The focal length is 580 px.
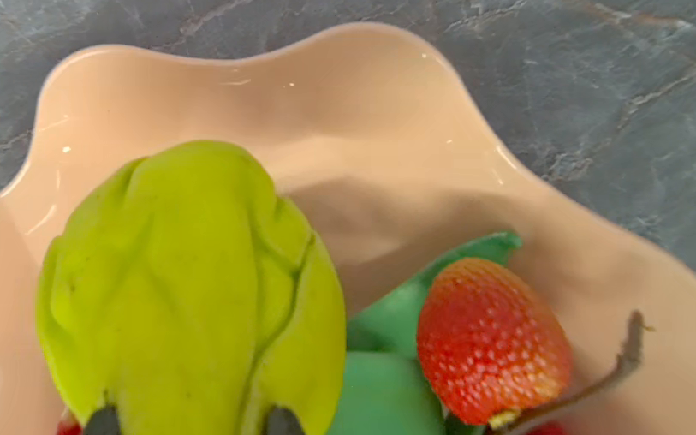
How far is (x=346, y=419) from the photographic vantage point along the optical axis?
16.5cm

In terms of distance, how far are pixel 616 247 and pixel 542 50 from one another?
0.275 feet

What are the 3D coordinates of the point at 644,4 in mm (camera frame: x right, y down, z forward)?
(99, -72, 229)

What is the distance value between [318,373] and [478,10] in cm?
16.7

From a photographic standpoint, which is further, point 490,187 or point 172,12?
point 172,12

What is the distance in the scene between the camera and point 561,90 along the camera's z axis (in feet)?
0.76

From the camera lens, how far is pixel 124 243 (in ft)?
0.31

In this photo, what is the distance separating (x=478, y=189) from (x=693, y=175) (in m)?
0.09

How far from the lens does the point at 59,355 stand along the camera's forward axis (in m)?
0.09

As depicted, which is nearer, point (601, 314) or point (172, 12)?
point (601, 314)

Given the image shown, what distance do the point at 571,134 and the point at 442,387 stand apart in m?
0.10

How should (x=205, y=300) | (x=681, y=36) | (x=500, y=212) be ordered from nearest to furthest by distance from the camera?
1. (x=205, y=300)
2. (x=500, y=212)
3. (x=681, y=36)

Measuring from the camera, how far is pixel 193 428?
0.08 metres

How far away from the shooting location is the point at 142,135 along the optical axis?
19.2cm

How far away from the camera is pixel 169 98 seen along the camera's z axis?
0.18 m

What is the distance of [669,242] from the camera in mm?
237

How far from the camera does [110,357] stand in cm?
8.7

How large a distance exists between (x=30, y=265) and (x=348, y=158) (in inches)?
4.93

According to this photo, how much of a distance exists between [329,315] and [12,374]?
16.8cm

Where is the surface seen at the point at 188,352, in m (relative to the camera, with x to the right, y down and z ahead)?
(-0.024, 0.019, 0.088)

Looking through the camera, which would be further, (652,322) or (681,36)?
(681,36)

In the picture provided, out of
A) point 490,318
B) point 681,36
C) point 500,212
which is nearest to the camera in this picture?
point 490,318

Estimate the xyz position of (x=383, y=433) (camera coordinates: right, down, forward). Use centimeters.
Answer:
(0.6, 5.1, 16.9)
